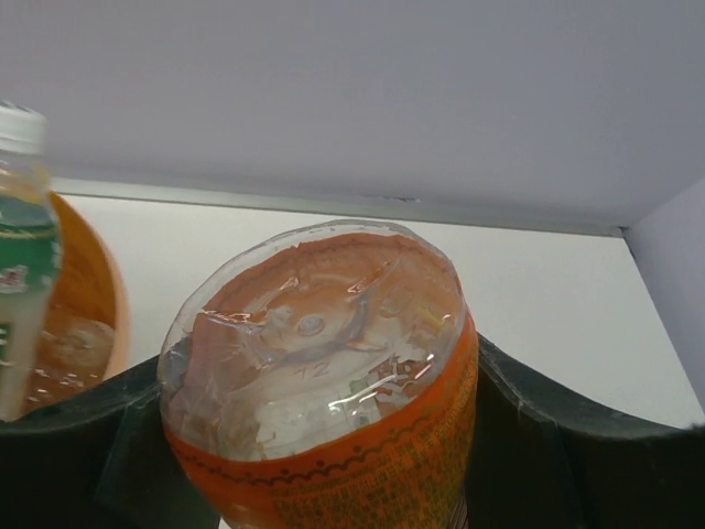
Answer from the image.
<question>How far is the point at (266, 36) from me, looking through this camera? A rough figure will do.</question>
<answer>46 centimetres</answer>
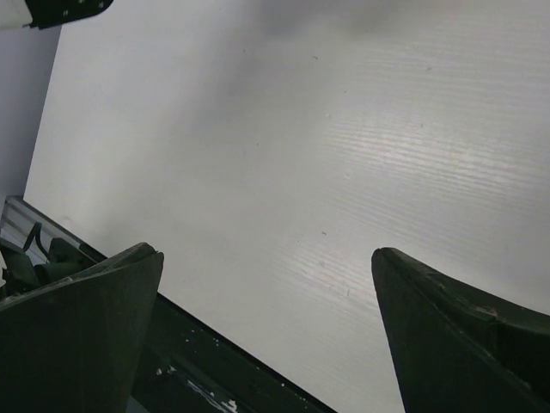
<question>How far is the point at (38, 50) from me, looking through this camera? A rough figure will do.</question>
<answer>63 centimetres</answer>
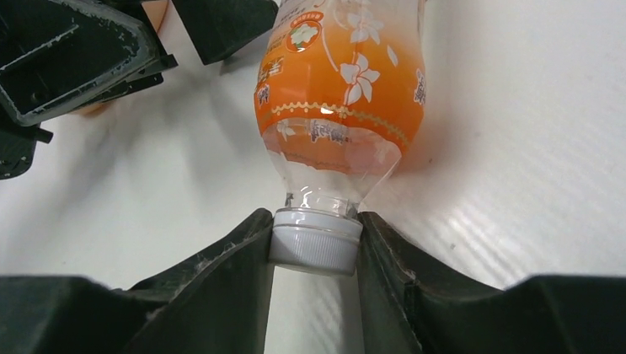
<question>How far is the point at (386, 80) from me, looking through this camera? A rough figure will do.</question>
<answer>11 centimetres</answer>
